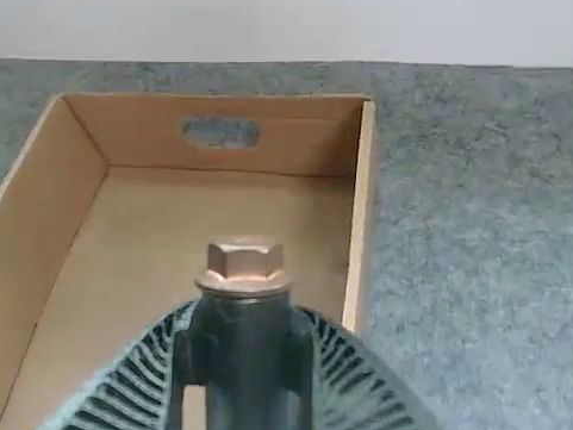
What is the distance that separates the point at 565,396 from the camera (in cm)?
24.5

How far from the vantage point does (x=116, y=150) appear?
1.221ft

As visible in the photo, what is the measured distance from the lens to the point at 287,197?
352mm

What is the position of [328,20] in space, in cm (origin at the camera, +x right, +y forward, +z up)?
(3.1, 39.8, 14.4)

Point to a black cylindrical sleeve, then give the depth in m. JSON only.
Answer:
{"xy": [241, 378], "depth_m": 0.115}

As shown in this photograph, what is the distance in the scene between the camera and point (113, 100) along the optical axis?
336 millimetres

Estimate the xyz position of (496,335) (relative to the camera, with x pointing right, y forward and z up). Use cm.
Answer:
(10.6, 26.7, -6.1)

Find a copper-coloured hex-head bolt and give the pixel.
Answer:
(241, 263)

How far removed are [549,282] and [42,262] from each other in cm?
28.7

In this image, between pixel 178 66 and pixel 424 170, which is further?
pixel 178 66

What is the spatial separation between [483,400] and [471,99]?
8.16 inches

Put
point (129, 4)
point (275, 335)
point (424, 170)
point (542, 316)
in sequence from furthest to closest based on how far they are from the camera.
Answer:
point (129, 4)
point (424, 170)
point (542, 316)
point (275, 335)

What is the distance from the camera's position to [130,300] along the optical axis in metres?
0.325

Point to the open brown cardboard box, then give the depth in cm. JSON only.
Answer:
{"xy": [361, 205], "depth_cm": 25.1}

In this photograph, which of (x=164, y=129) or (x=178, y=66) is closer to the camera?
(x=164, y=129)

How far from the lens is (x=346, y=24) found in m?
0.396

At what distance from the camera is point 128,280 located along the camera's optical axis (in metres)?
0.335

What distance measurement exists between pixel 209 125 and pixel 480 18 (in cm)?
20.7

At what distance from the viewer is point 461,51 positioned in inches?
15.37

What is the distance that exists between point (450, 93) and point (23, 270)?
0.972 feet
